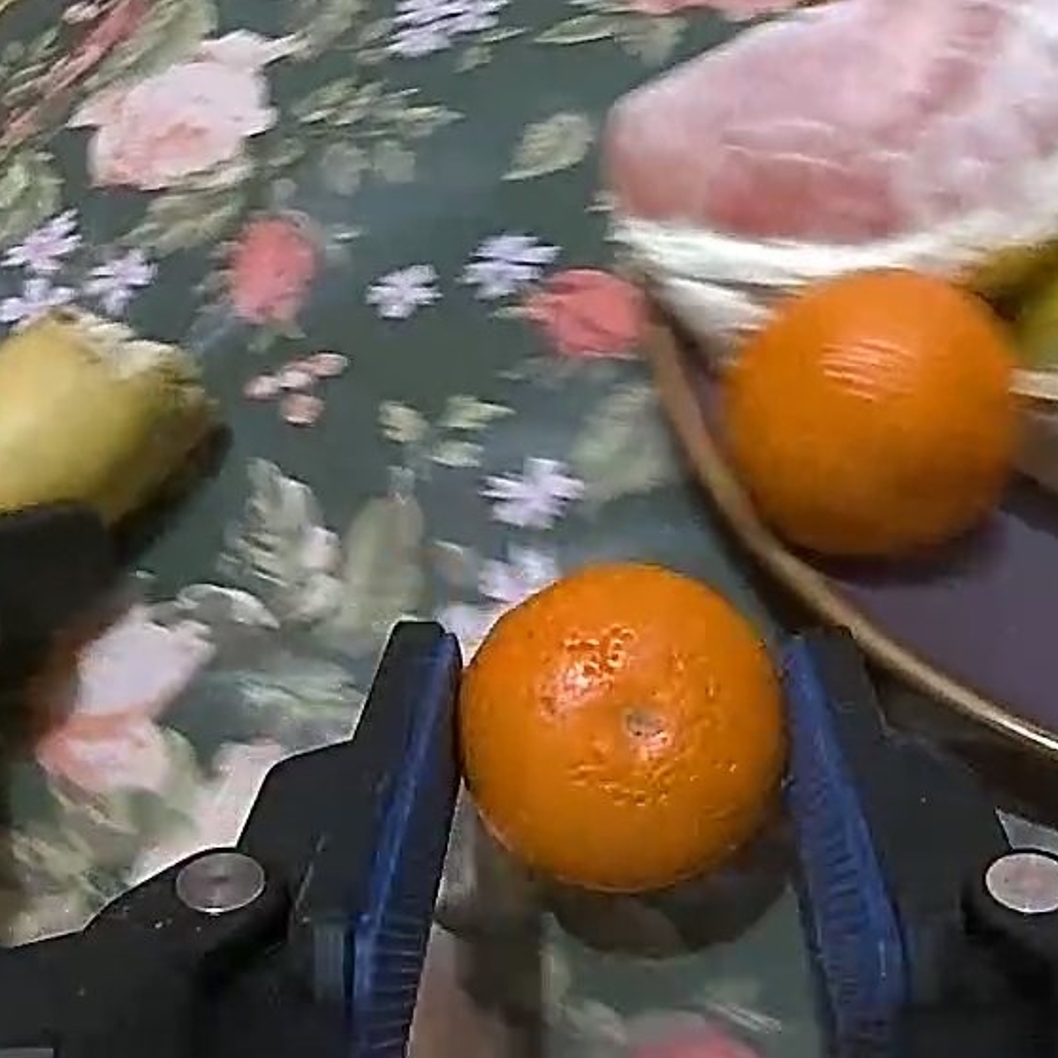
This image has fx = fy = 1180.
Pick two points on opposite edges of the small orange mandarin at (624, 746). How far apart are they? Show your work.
Physical span ≈ 3.3 cm
Edges: (607, 566), (639, 894)
Span in pixels = sqrt((639 - 607)^2 + (894 - 566)^2) = 330 px
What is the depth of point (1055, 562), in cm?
15.3
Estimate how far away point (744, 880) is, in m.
0.139
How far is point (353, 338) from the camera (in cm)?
20.0
